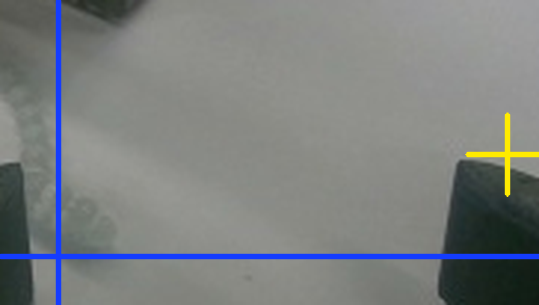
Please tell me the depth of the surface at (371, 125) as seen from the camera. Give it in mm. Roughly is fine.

139

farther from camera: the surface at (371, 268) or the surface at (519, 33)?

surface at (519, 33)

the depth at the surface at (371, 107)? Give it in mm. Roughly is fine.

142

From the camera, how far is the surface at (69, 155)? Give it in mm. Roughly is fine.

133

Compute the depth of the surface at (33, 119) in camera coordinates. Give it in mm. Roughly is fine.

136

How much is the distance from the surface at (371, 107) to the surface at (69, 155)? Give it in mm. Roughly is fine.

65

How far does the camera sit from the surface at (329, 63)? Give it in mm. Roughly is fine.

148

